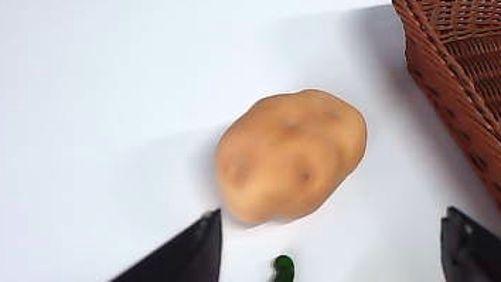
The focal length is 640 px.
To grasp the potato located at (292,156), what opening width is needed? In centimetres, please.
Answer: approx. 6.4cm
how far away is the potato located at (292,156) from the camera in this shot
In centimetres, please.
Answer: approx. 33.0cm
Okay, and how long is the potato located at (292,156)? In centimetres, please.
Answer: approx. 9.0cm
